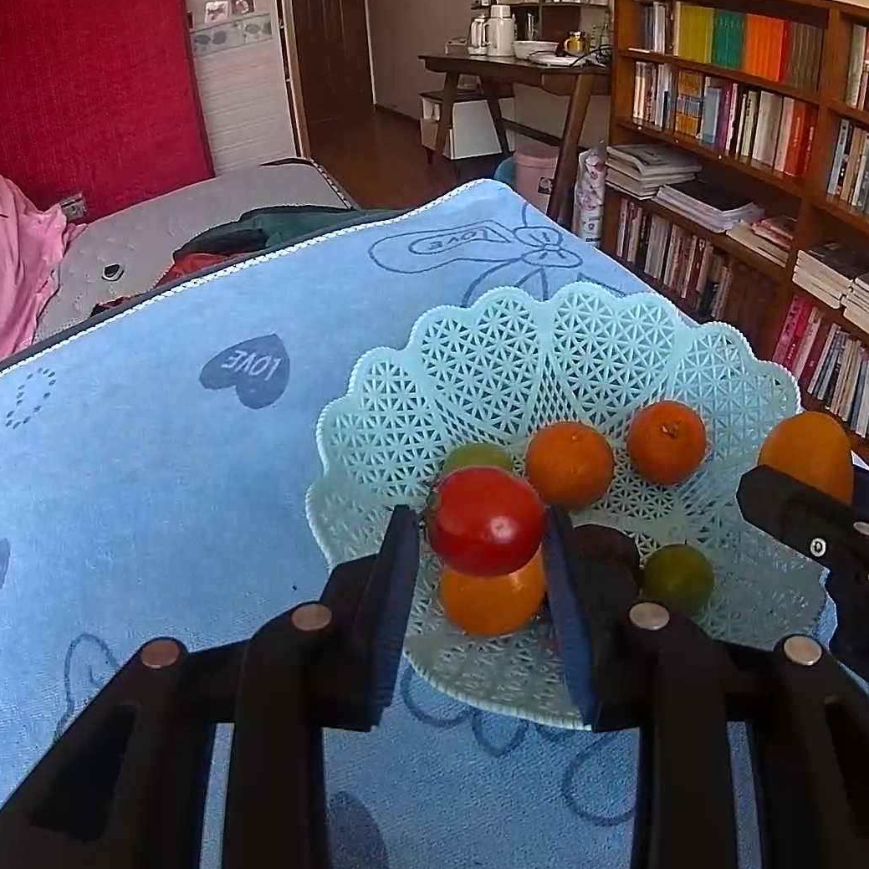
open gripper how much for the red tomato (inches)? Reply in plain English.
The physical width of the red tomato comes out to 1.0 inches.
Compute the norm of the vector from the basket at (x=509, y=365) to the larger orange fruit at (x=569, y=460). Give it in inches. Reply in plain English.
The 3D distance between the basket at (x=509, y=365) and the larger orange fruit at (x=569, y=460) comes to 3.0 inches.
For the basket at (x=509, y=365) and the red tomato, which is farther from the camera? Reply in plain English.
Given the basket at (x=509, y=365) and the red tomato, the farther one from the lens is the basket.
